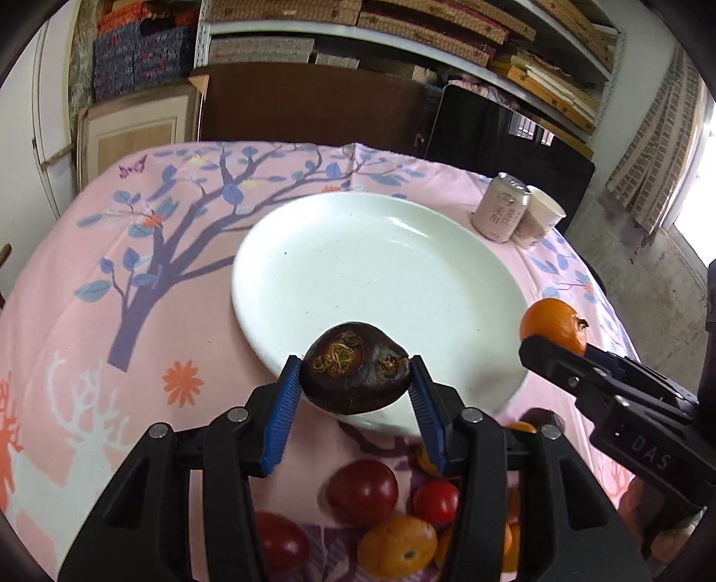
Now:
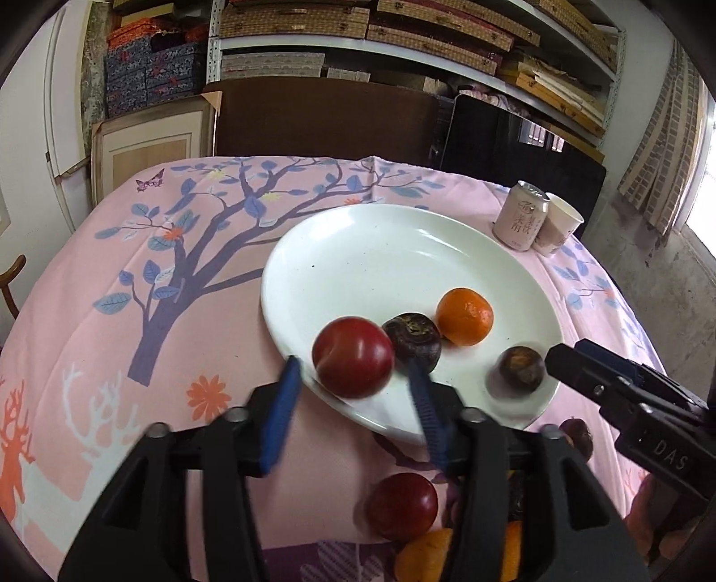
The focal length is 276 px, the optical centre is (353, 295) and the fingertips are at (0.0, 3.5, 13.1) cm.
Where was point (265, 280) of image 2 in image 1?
[236, 268]
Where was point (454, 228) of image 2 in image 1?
[431, 218]
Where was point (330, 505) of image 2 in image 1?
[295, 489]
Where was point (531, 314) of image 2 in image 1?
[505, 307]
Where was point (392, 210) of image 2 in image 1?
[368, 199]
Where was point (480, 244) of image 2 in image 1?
[457, 235]
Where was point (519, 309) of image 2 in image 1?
[493, 301]
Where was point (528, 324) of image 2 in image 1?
[501, 316]
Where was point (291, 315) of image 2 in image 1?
[261, 301]
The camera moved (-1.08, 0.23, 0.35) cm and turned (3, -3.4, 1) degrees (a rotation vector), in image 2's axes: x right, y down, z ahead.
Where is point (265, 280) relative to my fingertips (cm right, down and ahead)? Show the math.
Same point in image 1: (236, 268)
Lens distortion: too large to triangulate
Depth ~ 18.4 cm
Right of the camera ~ -6.1 cm
Down from the camera ~ -1.0 cm
From the fingertips = (right, down, depth) - fingertips = (-6.1, -1.0, 18.4) - (0.0, 3.5, 13.1) = (-6.1, -4.5, 5.3) cm
Between the fingers? no
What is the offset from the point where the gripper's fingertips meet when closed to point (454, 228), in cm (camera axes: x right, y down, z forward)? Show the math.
Same point in image 1: (431, 218)
Lens distortion: small
With the camera's turn undone = (431, 218) rotated by (-3, 3.4, -1) degrees = (447, 231)
Disparity in x = 447 - 454 = -7 px, too small to triangulate
Depth ~ 29.8 cm
Right of the camera ~ 11.6 cm
Down from the camera ~ -7.8 cm
From the fingertips = (right, down, depth) - fingertips = (11.6, -7.8, 29.8) - (0.0, 3.5, 13.1) = (11.6, -11.3, 16.7) cm
Between the fingers? no
